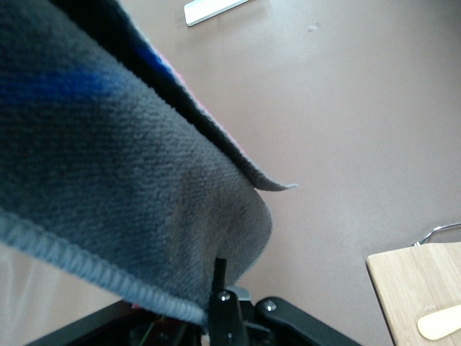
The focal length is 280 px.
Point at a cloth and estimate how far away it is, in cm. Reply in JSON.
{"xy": [127, 189], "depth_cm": 9.1}
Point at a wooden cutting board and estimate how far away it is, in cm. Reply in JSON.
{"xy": [416, 279], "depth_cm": 33.4}
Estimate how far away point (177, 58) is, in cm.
72.0
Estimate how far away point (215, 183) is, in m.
0.125
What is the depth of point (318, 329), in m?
0.096
